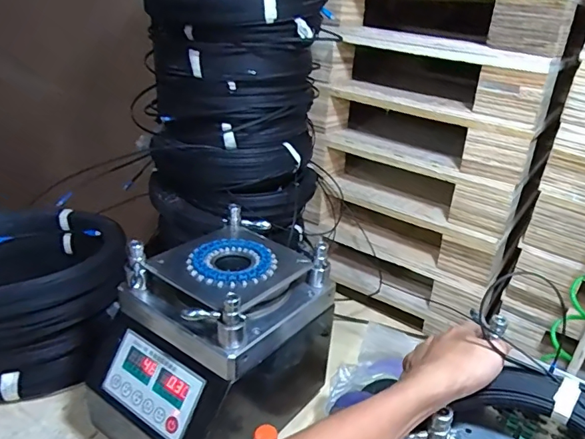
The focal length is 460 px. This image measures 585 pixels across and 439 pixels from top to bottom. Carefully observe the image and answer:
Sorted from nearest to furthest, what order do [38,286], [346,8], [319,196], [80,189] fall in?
[38,286] < [346,8] < [319,196] < [80,189]

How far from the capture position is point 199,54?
0.85 m

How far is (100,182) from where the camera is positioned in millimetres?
1321

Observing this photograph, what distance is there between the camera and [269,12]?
0.81m

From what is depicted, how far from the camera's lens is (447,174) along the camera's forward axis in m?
0.93

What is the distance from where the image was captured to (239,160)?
90.9 cm

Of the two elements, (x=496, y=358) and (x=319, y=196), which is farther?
(x=319, y=196)

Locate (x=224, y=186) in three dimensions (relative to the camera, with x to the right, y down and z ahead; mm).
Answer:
(-126, -62, 920)

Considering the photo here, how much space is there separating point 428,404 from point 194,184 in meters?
0.69

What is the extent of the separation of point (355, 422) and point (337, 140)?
872 mm

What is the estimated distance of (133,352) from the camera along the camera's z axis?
0.64 meters

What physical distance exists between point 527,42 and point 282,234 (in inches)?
23.99

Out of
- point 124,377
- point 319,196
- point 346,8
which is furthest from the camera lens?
point 319,196

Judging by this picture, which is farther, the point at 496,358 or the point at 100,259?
the point at 100,259

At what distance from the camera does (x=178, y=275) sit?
63.1 cm

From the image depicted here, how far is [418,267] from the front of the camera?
106.5cm

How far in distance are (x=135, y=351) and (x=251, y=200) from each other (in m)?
0.38

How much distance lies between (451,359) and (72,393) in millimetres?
656

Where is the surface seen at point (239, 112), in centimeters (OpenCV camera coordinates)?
(-9.3, -19.8, 88.9)

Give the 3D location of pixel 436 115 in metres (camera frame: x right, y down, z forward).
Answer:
(0.296, -0.211, 0.913)

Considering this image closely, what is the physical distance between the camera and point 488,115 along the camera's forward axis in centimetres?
85.9

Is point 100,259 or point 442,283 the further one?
point 442,283

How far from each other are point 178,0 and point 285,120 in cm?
27.2
